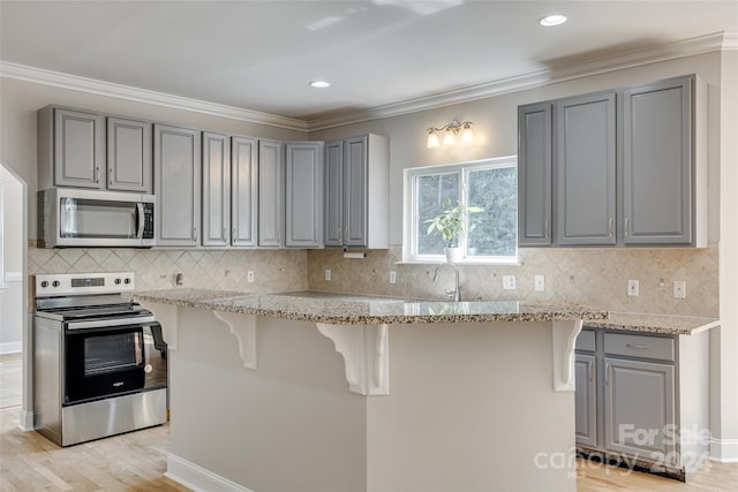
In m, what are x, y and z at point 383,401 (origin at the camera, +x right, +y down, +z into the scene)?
(0.06, 0.60, 2.19)

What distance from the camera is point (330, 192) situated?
536 centimetres

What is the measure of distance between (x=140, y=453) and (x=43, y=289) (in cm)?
144

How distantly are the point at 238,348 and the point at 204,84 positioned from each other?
98.7 inches

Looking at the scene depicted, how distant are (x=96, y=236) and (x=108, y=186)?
0.39 m

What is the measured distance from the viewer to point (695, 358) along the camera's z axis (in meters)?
3.36

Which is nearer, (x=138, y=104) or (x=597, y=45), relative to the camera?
(x=597, y=45)

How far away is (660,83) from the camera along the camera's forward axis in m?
3.38

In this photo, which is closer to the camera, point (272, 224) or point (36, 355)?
point (36, 355)

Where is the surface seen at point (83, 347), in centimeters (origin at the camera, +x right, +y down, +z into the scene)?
(-197, 70, 394)

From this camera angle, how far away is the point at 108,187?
421cm

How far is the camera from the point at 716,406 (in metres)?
3.46

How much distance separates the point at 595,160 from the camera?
3.62 m

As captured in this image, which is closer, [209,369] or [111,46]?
[209,369]

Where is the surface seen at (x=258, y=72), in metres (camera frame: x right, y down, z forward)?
(-0.80, -1.27, 4.14)

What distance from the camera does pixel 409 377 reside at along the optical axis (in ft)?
7.22

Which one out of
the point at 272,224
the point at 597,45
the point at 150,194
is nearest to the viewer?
the point at 597,45

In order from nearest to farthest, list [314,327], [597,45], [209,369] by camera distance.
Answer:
[314,327]
[209,369]
[597,45]

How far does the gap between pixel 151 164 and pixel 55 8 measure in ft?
5.13

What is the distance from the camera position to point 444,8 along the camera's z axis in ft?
10.0

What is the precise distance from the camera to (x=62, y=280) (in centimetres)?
425

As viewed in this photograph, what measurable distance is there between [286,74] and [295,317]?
8.84ft

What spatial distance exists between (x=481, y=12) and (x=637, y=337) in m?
2.04
